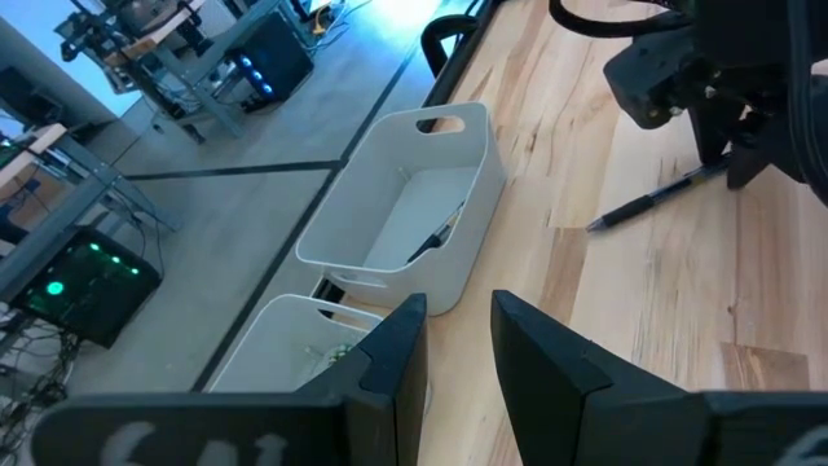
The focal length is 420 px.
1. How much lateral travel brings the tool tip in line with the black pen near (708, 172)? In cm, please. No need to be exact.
right 22
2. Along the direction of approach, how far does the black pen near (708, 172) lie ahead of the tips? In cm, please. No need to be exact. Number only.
23
